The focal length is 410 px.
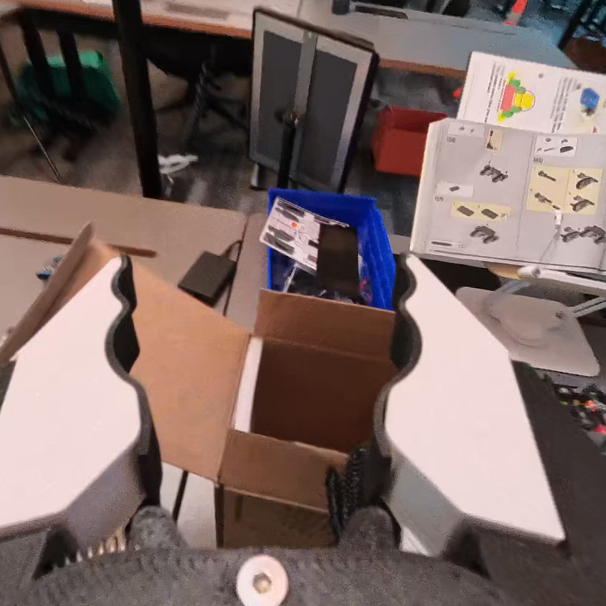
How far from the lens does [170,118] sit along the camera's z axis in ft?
8.323

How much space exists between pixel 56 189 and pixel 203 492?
28.33 inches

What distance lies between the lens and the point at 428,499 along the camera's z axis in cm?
6.7

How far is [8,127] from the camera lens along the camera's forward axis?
2.252 meters

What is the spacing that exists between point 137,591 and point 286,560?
0.059ft

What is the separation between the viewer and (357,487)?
20.2 cm

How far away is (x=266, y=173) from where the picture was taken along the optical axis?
7.575 ft

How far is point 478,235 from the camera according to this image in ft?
2.070

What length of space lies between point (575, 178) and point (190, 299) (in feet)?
1.931

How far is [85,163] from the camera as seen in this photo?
2151 millimetres

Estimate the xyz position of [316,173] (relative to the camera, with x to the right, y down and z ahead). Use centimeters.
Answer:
(2.4, -28.5, 90.6)

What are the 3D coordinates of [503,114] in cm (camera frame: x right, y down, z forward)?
(28.4, -27.5, 62.4)

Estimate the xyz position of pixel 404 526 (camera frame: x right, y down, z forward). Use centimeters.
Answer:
(1.7, 3.8, 7.3)

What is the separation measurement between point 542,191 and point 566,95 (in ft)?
0.460

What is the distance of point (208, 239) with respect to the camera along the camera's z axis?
0.827 metres

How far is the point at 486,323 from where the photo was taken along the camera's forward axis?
31.11 inches
